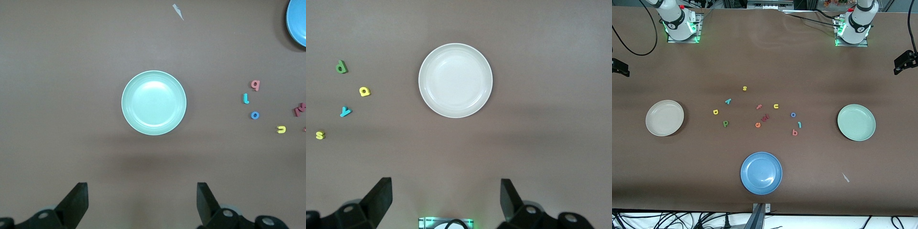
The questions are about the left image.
> In this image, is the green plate located at x=154, y=102 narrower than 8 centimetres?
no
> Where along the depth axis is the green plate located at x=154, y=102, counting from the camera?
about 58.0 centimetres
